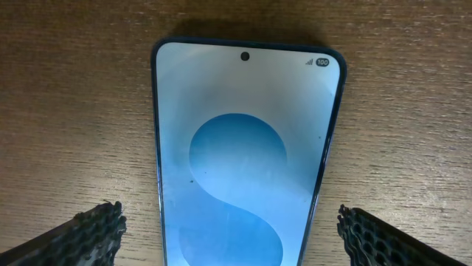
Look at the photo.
the phone at (246, 94) relative offset (hand frame):
1 cm to the right / 4 cm up / 3 cm forward
